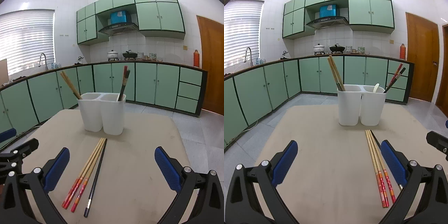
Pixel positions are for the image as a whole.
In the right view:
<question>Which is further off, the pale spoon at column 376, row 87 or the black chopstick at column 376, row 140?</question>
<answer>pale spoon</answer>
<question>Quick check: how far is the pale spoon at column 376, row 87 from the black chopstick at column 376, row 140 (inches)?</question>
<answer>7.0</answer>
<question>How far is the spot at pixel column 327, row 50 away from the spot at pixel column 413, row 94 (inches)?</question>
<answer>88.3</answer>
